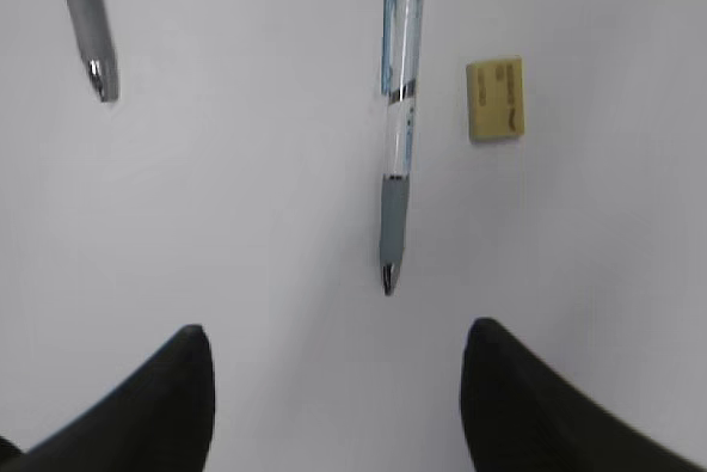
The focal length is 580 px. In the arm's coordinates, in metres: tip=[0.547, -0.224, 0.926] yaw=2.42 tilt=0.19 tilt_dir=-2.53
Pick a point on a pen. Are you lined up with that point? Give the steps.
Pen: at (88, 6)
Spot straight below the gripper: (320, 223)
Gap right in the picture ≈ -0.089 m
Gap up in the picture ≈ 0.089 m
Picture right, in the arm's axes = (cos(yaw), sin(yaw)) = (cos(2.42), sin(2.42)) = (-0.751, 0.661)
Picture up, in the arm's axes = (-sin(yaw), cos(yaw)) = (-0.661, -0.751)
Move = gap right × picture right + gap up × picture up = -0.089 × (-0.751, 0.661) + 0.089 × (-0.661, -0.751) = (0.008, -0.126) m
New position = tip + move = (0.547, -0.224) + (0.008, -0.126) = (0.555, -0.350) m
Length of the move = √(0.008² + (-0.126)²) = 0.126 m
Lined up (within 0.02 m)? 0.126 ≥ 0.02, so no
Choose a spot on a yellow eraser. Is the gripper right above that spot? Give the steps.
Yellow eraser: at (495, 81)
Spot straight below the gripper: (320, 223)
Gap right in the picture ≈ 0.072 m
Gap up in the picture ≈ 0.062 m
Picture right, in the arm's axes = (cos(yaw), sin(yaw)) = (cos(2.42), sin(2.42)) = (-0.751, 0.661)
Picture up, in the arm's axes = (-sin(yaw), cos(yaw)) = (-0.661, -0.751)
Move = gap right × picture right + gap up × picture up = 0.072 × (-0.751, 0.661) + 0.062 × (-0.661, -0.751) = (-0.095, 0.001) m
New position = tip + move = (0.547, -0.224) + (-0.095, 0.001) = (0.452, -0.223) m
Length of the move = √((-0.095)² + 0.001²) = 0.095 m
Lined up (within 0.02 m)? 0.095 ≥ 0.02, so no
